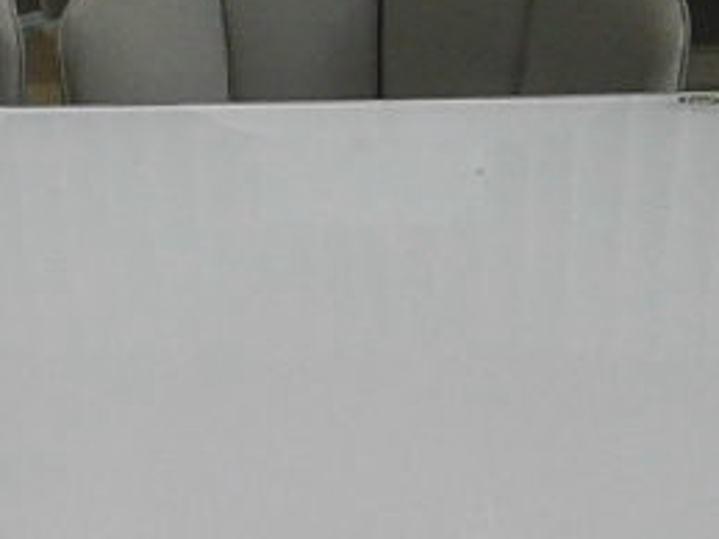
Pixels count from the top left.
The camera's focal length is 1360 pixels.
- camera range to the surface at x=204, y=262: 650 mm
- camera range to the surface at x=489, y=315: 588 mm
- camera range to the surface at x=559, y=298: 601 mm
- camera range to the surface at x=131, y=362: 555 mm
